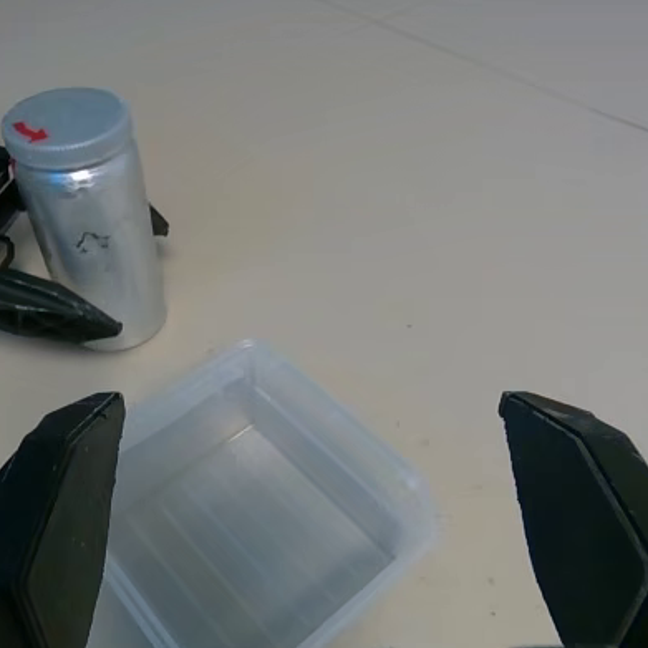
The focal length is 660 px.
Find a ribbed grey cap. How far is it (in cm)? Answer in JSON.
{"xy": [65, 128], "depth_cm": 25.6}
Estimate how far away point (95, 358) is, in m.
0.326
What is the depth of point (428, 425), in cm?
29.2
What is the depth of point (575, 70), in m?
0.529
